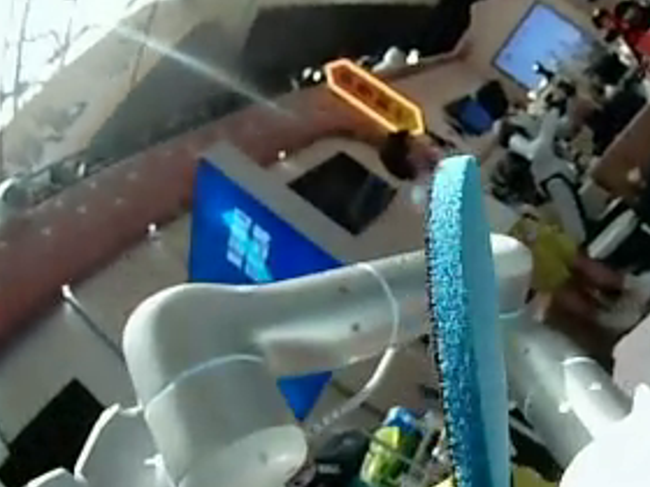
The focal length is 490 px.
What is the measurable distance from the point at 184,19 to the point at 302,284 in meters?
4.92

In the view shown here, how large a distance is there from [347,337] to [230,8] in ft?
17.30

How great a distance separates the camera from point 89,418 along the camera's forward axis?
233.3 cm

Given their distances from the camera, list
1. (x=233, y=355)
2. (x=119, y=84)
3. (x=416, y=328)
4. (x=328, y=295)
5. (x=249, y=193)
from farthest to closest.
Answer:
(x=119, y=84), (x=249, y=193), (x=416, y=328), (x=328, y=295), (x=233, y=355)

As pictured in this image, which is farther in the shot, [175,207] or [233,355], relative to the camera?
[175,207]

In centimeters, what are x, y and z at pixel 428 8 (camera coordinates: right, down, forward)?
(125.0, -343.8, 644.9)

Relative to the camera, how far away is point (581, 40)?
516.7 centimetres

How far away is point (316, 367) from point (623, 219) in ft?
9.20

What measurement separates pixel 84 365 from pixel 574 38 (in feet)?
20.02

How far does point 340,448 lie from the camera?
213.3 cm

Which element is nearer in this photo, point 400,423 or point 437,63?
point 400,423

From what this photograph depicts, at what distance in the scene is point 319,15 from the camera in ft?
18.64

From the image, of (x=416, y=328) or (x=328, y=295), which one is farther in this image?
(x=416, y=328)

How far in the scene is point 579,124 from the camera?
2.68 meters

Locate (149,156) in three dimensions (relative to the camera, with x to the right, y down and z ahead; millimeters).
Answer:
(-1459, -700, 3766)

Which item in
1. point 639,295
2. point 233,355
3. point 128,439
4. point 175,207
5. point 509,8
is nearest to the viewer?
point 233,355

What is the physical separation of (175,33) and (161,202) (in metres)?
2.10

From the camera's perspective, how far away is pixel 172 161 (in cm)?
383.6

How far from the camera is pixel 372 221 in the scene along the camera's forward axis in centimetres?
431.6

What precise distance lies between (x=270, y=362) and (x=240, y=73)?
5403 mm

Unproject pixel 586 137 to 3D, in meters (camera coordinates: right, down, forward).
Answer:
(1.637, -0.727, 2.793)

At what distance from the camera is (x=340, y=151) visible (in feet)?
15.97

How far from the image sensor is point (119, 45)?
4.11 m
